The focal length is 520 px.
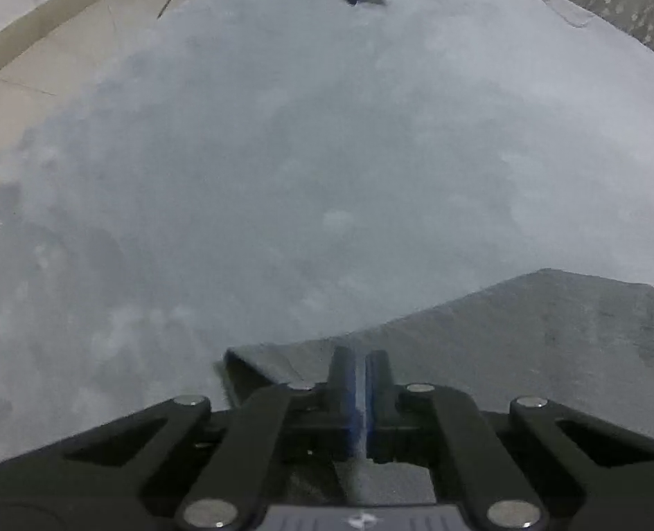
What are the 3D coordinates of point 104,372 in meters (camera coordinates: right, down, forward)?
(-0.084, 0.040, 0.178)

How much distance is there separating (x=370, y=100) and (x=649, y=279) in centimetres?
26.6

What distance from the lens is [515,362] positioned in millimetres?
245

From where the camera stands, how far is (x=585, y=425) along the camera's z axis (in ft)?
0.263

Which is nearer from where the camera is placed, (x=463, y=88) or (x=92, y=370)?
(x=92, y=370)

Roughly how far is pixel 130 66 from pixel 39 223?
0.149 meters

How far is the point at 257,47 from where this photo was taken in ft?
1.243

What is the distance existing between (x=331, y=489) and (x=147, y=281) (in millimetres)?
113

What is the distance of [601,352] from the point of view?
27.3cm

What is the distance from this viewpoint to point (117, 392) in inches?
6.90

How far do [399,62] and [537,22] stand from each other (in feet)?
1.637

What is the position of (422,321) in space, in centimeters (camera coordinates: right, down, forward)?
(4.6, 2.7, 24.5)

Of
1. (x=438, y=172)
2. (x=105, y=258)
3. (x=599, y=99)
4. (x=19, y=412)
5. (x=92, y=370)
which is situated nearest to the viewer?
(x=19, y=412)

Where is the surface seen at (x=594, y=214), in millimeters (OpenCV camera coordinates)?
(223, -41, 388)

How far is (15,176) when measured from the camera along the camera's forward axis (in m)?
0.215

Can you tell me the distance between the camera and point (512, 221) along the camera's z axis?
1.110 feet

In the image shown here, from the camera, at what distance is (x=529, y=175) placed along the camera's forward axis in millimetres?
395

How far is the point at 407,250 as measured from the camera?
0.924ft

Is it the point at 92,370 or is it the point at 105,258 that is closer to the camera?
the point at 92,370

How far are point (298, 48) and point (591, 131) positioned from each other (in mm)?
344

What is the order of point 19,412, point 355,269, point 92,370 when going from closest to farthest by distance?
point 19,412, point 92,370, point 355,269

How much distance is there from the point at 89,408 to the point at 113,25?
4.356 feet

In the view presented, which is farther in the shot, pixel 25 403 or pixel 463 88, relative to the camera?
pixel 463 88
